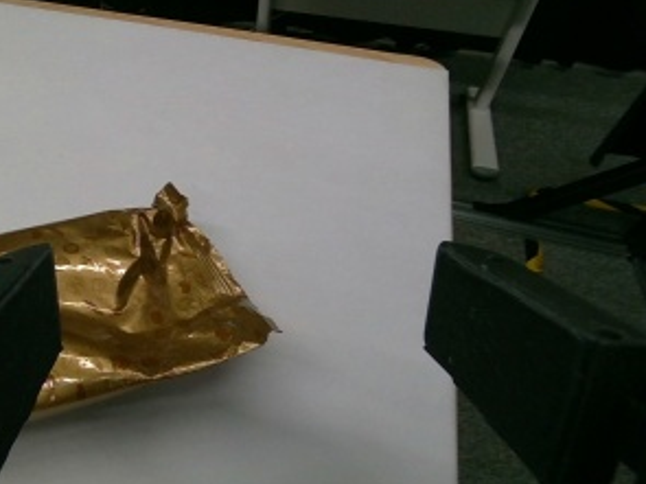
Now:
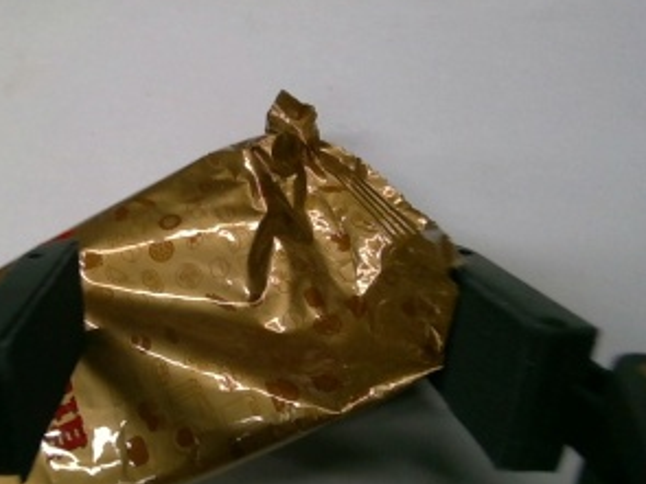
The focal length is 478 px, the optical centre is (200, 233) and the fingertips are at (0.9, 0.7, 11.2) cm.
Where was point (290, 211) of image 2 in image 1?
[155, 261]
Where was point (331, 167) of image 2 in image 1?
[189, 240]
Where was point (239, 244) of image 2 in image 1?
[115, 273]
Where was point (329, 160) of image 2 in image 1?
[189, 236]
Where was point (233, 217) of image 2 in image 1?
[115, 255]
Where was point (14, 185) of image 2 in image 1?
out of view
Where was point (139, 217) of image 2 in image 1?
[49, 240]
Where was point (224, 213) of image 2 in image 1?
[110, 251]
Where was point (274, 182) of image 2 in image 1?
[149, 241]
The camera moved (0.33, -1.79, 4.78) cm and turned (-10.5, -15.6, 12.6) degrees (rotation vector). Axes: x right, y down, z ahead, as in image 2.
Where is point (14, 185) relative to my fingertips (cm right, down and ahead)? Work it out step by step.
Match in image 1: out of view, so can't triangulate
Depth ~ 20.8 cm
Right of the camera = (x - centre x) * depth / focal length = (14 - 200) * 20.8 / 478 = -8.1 cm
Down from the camera = (y - centre y) * depth / focal length = (185 - 233) * 20.8 / 478 = -2.1 cm
Offset = (right, down, depth) - fingertips = (-8.1, -2.1, 20.8) - (0.9, 0.7, 11.2) = (-9.0, -2.8, 9.6) cm
Is that point where the fingertips would close? no
